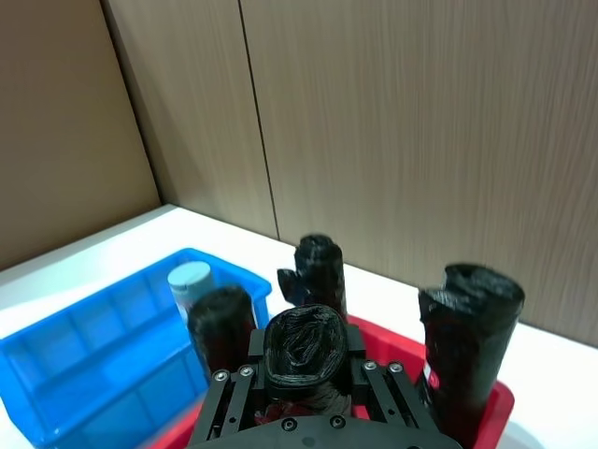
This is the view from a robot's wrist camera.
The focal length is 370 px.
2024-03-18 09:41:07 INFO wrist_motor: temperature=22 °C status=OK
**Question:** Please report the distance between the lens and the spot at pixel (x=377, y=271). Answer in inches.
**Answer:** Estimated at 20.7 in.

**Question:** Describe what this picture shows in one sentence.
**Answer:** A dark gripper is over a red container with several objects wrapped in shiny black plastic, next to a blue bin on a white surface in front of wood-grain panels.

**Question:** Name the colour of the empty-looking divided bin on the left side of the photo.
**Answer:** Bright blue

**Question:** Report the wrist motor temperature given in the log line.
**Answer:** 22 °C

**Question:** Which one is closer to the lens, the spot at pixel (x=356, y=79) or the spot at pixel (x=539, y=400), in this image?
**Answer:** The spot at pixel (x=539, y=400).

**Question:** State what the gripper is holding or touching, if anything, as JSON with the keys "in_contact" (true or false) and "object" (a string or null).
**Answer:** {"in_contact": true, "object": "cylindrical item wrapped in shiny black plastic"}

**Question:** Which is at less depth: the roll @ (x=301, y=349) or the spot at pixel (x=275, y=16)?
**Answer:** The roll @ (x=301, y=349), it seems.

